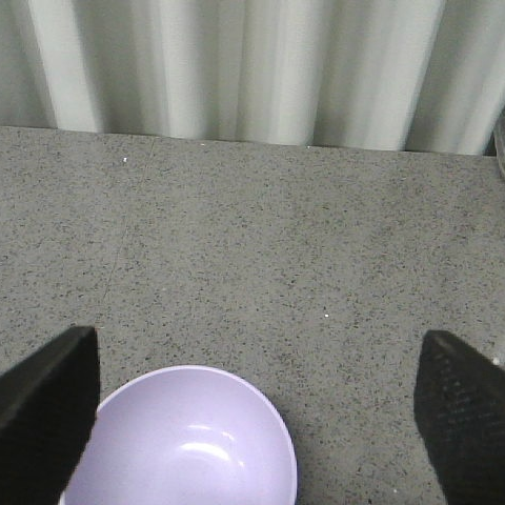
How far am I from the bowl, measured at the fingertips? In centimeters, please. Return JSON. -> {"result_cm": 26.9}
